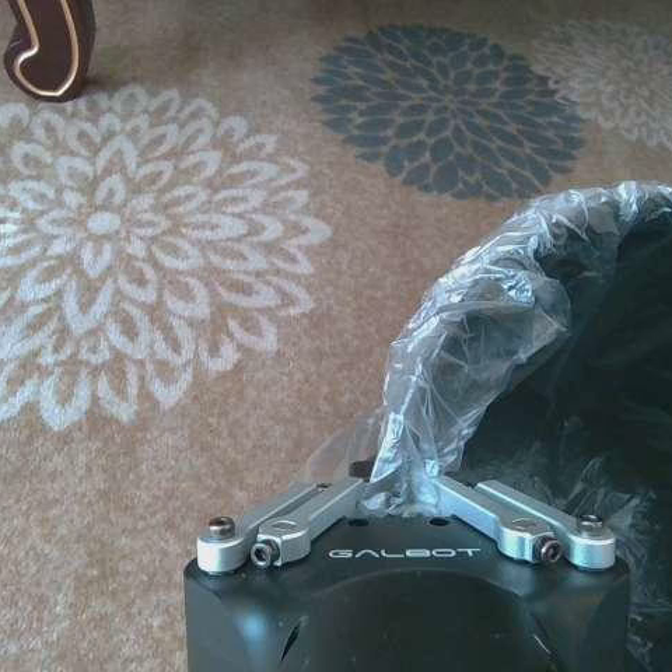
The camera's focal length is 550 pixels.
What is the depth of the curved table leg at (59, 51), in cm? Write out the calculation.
Actual size ≈ 8.8 cm
Edge pixels: (6, 51), (90, 51)
Size in the image = 90 - 6 = 84 px
Distance = focal length × actual size / size in the image = 550 × 8.8 / 84 = 57.6 cm
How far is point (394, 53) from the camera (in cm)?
79.1
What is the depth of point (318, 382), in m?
0.499
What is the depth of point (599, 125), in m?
0.775
